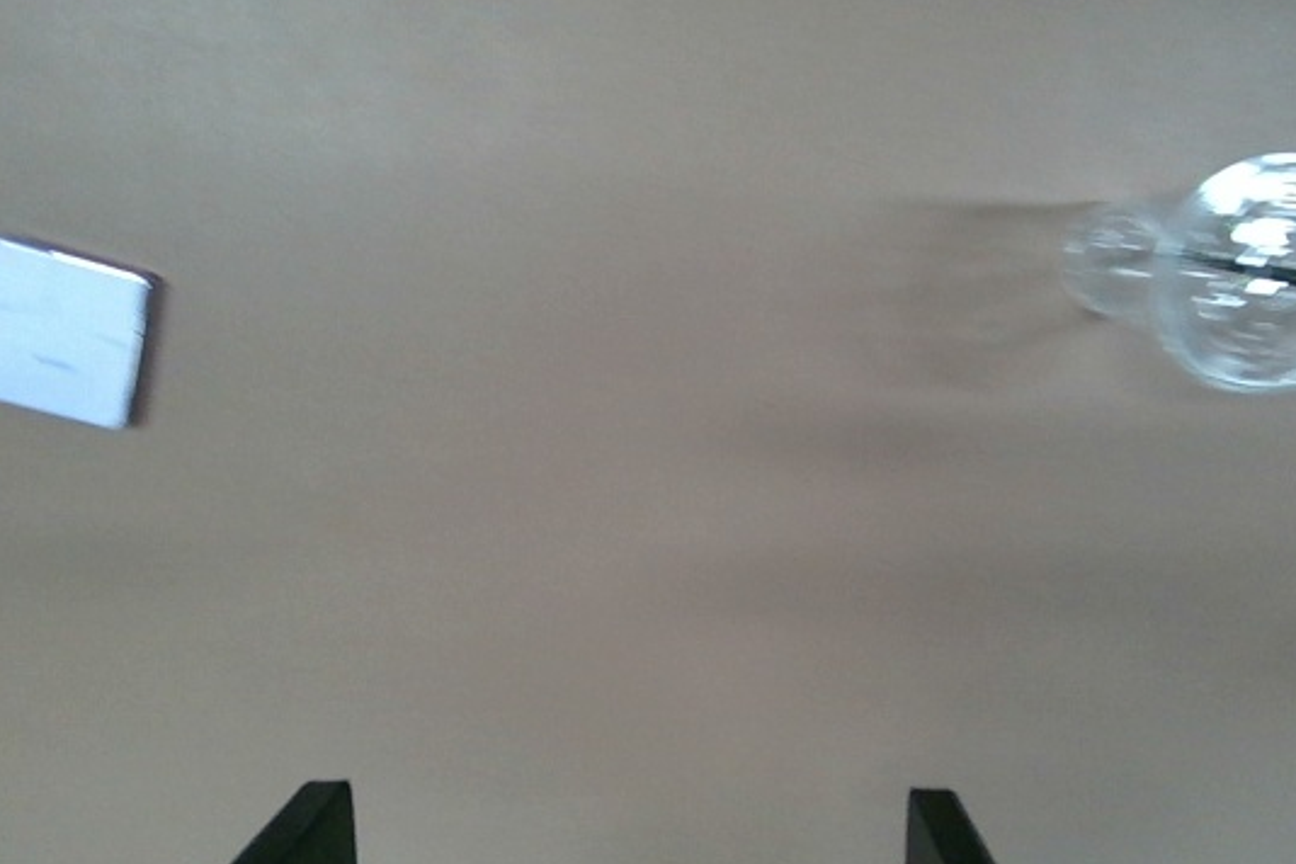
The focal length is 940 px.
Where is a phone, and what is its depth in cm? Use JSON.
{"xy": [66, 333], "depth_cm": 49.9}
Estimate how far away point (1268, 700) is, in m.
0.603
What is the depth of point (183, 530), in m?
0.537
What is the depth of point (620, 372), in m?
0.525
